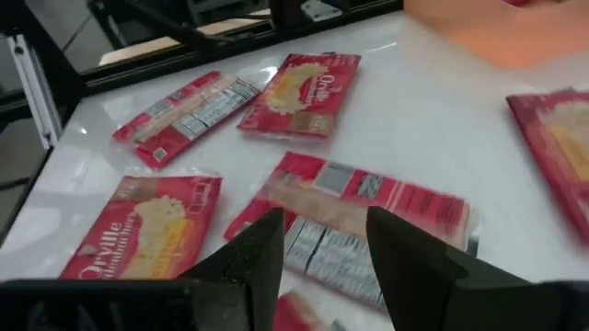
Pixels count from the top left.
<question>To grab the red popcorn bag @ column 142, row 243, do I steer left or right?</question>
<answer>Left</answer>
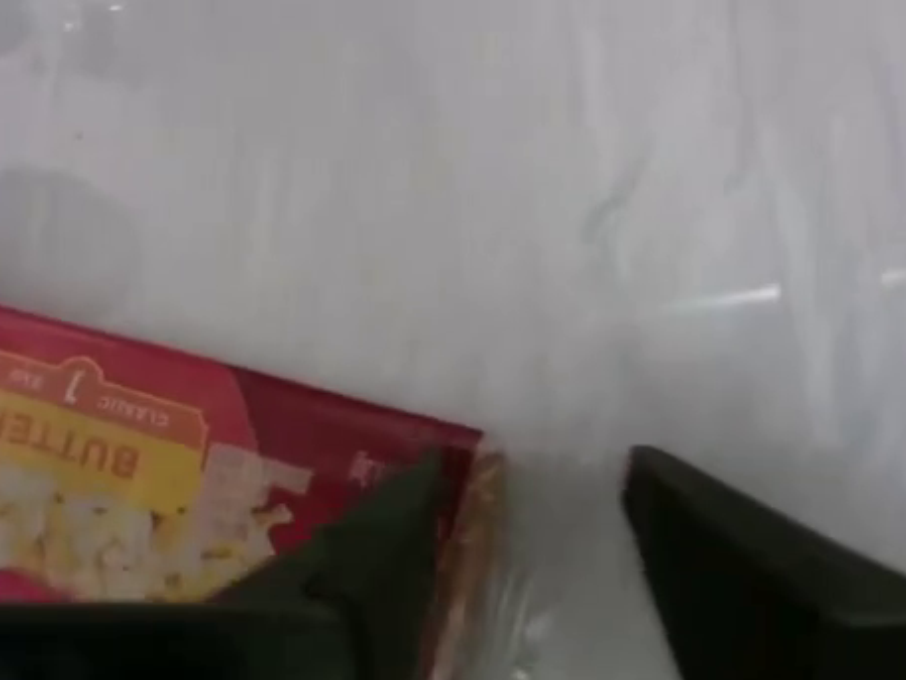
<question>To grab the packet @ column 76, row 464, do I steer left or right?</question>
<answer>Left</answer>
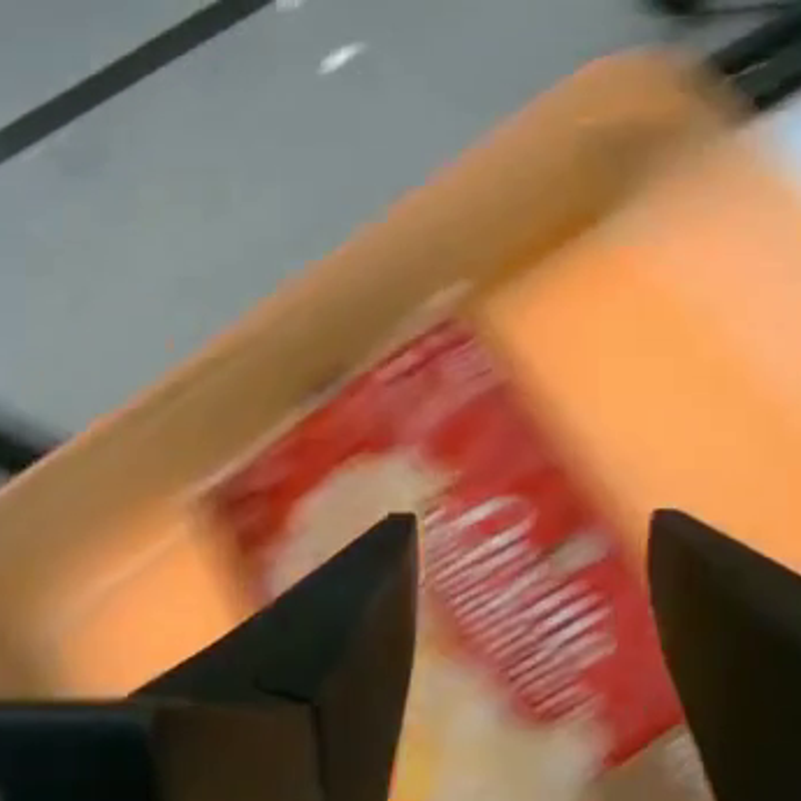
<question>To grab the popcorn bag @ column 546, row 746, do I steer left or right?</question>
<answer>Right</answer>
